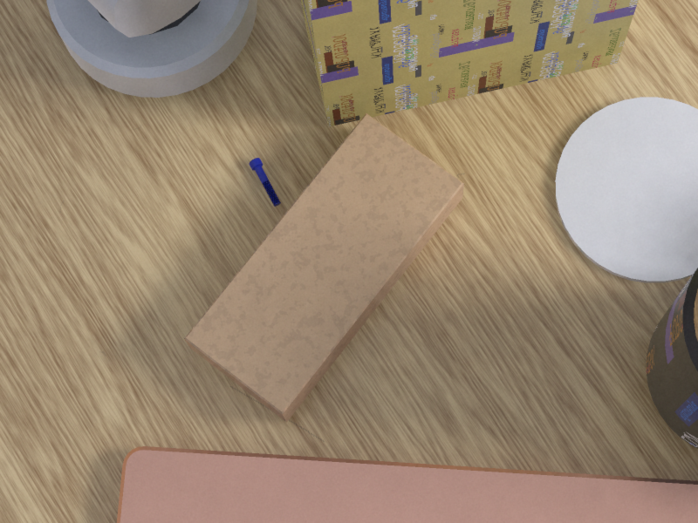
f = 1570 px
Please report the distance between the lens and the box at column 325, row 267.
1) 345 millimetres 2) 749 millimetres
2
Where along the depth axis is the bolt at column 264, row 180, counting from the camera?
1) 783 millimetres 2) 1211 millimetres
1
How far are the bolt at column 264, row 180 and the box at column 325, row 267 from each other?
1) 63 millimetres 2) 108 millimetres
1
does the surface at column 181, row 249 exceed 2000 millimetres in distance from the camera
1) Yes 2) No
2
